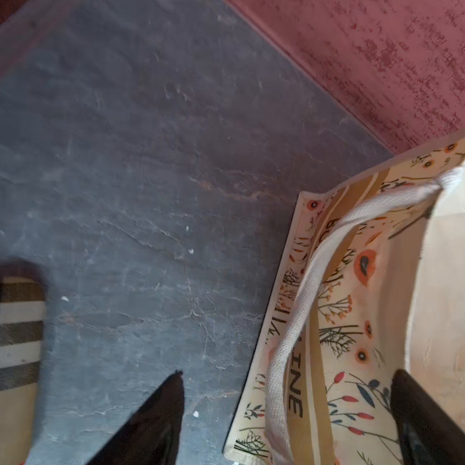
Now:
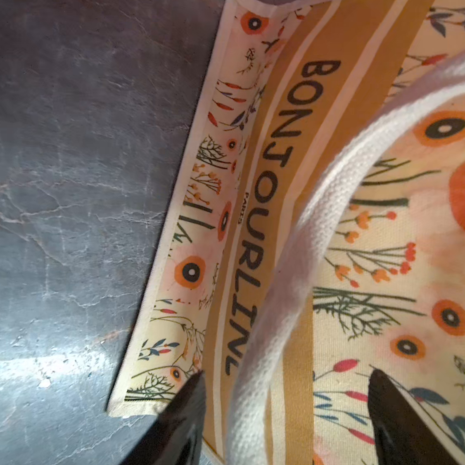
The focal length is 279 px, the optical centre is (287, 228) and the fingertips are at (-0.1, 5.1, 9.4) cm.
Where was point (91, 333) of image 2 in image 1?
[220, 388]
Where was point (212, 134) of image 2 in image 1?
[291, 266]
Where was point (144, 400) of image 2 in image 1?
[246, 452]
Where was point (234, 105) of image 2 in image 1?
[303, 249]
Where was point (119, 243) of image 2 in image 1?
[238, 332]
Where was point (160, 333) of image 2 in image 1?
[258, 400]
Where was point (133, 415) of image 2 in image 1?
[239, 463]
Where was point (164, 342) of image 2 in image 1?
[260, 408]
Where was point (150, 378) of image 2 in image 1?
[250, 435]
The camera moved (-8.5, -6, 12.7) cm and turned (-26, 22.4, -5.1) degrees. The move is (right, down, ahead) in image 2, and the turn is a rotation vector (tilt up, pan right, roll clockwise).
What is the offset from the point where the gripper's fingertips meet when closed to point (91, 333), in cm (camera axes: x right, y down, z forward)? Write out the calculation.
In image 1: (220, 388)
Lens distortion: small, but non-square pixels can throw off triangulation
Estimated depth ≈ 20.8 cm
Right of the camera ≈ -14.7 cm
Down from the camera ≈ 7.4 cm
Offset = (right, down, depth) - fingertips = (-14.7, 7.4, 20.8) - (-0.1, 5.1, 9.4) = (-14.6, 2.3, 11.4) cm
If I closed now, would that point be between the fingertips? no
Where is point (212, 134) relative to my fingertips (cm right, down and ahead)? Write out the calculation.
In image 1: (291, 266)
Lens distortion: small
With the camera's turn undone = (291, 266) rotated by (26, -22.4, 5.1) degrees = (175, 127)
Shift in x = 175 - 212 = -37 px
Pixels from centre = 175 - 287 = -112 px
Depth = (focal length × move right - pixels from centre × move ahead) / shift = (279 × (-8.5) - (-112) × 12.7) / (-37) = (-2371.5 - (-1422.4)) / (-37) = -949.1 / (-37) = 25.7 cm
Right of the camera ≈ -6.9 cm
Down from the camera ≈ -8.1 cm
Offset = (right, down, depth) - fingertips = (-6.9, -8.1, 25.7) - (-0.1, 5.1, 9.4) = (-6.8, -13.2, 16.3) cm
If I closed now, would that point be between the fingertips? no
